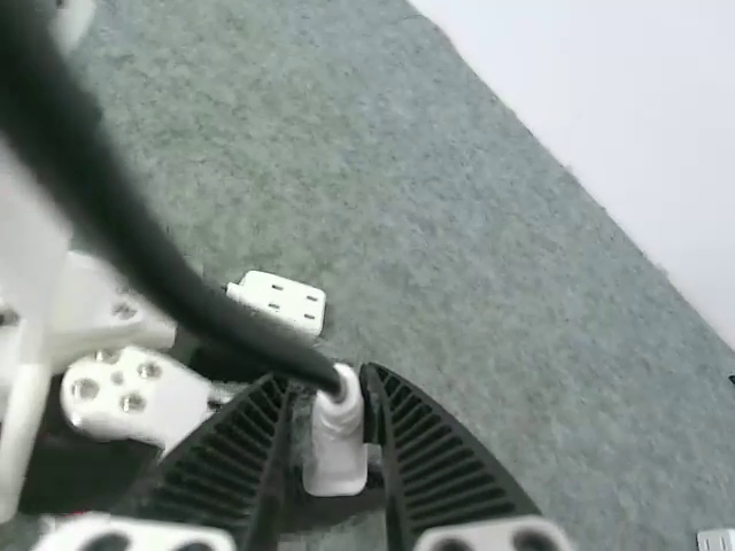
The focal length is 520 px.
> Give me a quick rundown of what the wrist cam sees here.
Two black ribbed gripper fingers are closed around a small white piece with a dark cable running out of it. White plastic parts, some with holes or slots, sit to the left on a mottled grey-green surface. A plain white area fills the upper right corner.
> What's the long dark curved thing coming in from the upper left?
A cable, blurry up close
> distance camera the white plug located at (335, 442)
Approx. 117 millimeters.
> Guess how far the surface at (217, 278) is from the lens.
Approx. 310 millimeters.
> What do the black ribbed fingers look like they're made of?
They look like they're made of flexible rubber or soft plastic.
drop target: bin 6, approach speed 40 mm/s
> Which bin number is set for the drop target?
The drop target is set to bin 6.
